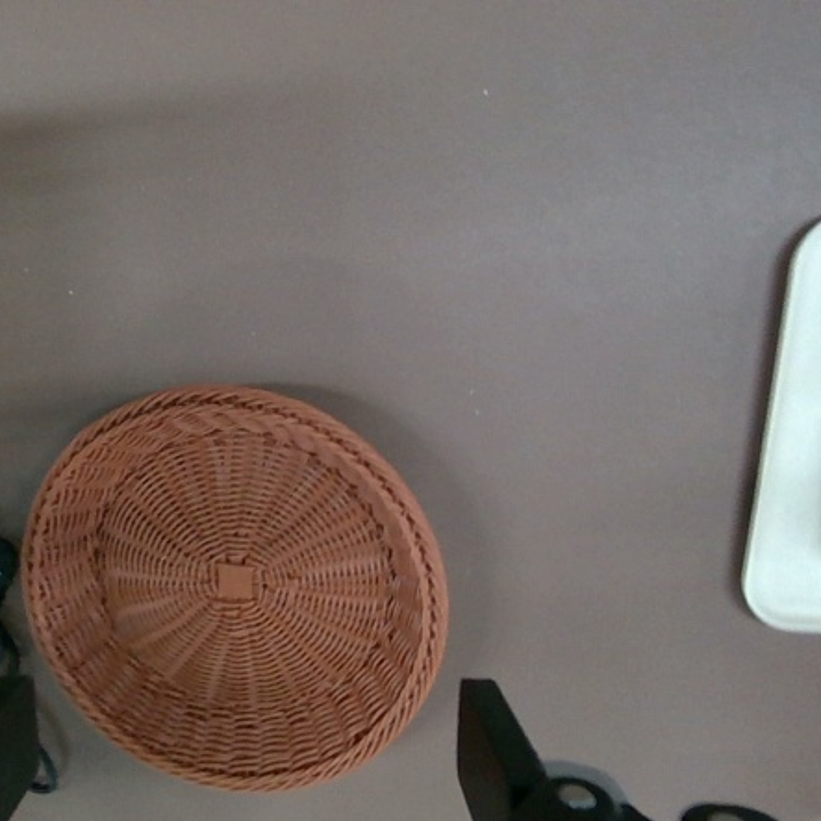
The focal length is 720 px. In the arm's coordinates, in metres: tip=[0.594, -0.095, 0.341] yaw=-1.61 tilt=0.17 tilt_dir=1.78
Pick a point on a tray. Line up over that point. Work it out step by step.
Tray: at (812, 408)
Going straight down, the gripper lands at: (361, 444)
Offset right in the image ~ 0.278 m
Offset up in the image ~ 0.017 m
Image right, in the arm's axes = (cos(yaw), sin(yaw)) = (cos(-1.61), sin(-1.61)) = (-0.039, -0.999)
Image up, in the arm's axes = (-sin(yaw), cos(yaw)) = (0.999, -0.039)
Move = offset right * image right + offset up * image up = 0.278 * (-0.039, -0.999) + 0.017 * (0.999, -0.039) = (0.006, -0.278) m
Goal = tip + move = (0.594, -0.095) + (0.006, -0.278) = (0.600, -0.373) m
Length of the move = sqrt(0.006**2 + (-0.278)**2) = 0.278 m
Lined up already (within 0.02 m)? 0.278 >= 0.02, so no
